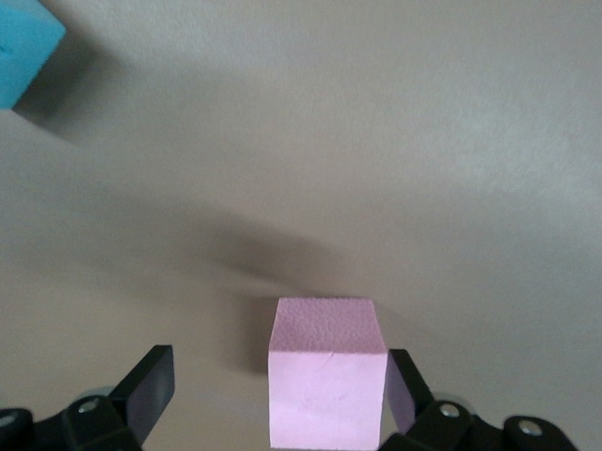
Operator: Tell me whether the pink cube at column 327, row 372 is closer to the camera than pixel column 547, row 362.
A: No
B: Yes
Robot: B
Operator: How far is pixel column 585, row 120 from where the picture was taken?
A: 20 centimeters
B: 9 centimeters
C: 13 centimeters
Robot: A
Operator: Would pixel column 404, row 94 be more than 30 centimeters from the camera in this shot?
A: No
B: Yes
Robot: A
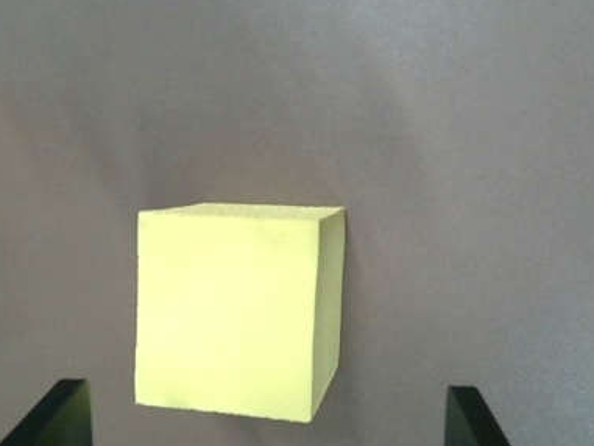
Operator: Tell me whether pixel column 148, row 127 is closer to the camera than the loose yellow block at column 236, row 307.
A: Yes
B: No
Robot: B
Operator: How far is pixel column 169, row 131 from where the picture was taken?
A: 37 centimeters
B: 25 centimeters
Robot: B
Operator: Would pixel column 429, row 92 be more than 10 centimeters from the camera in this shot?
A: Yes
B: No
Robot: A
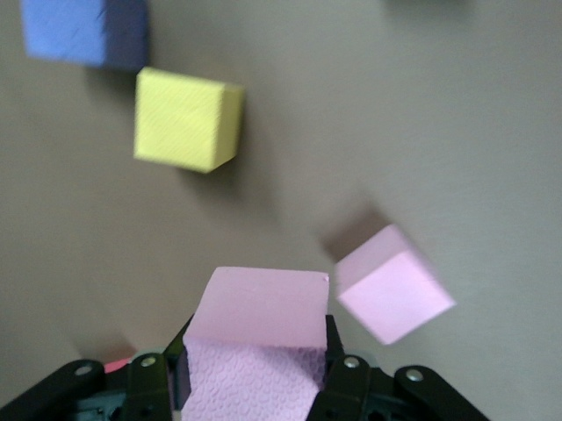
Operator: Tell me whether the cube at column 260, row 337 is closer to the camera than pixel column 423, row 139.
A: Yes
B: No
Robot: A
Operator: How far is pixel column 472, row 103 from where the picture was taken?
A: 26 centimeters
B: 12 centimeters
Robot: A
Operator: Would pixel column 198, row 366 be more than 8 centimeters from the camera in this shot?
A: Yes
B: No
Robot: A
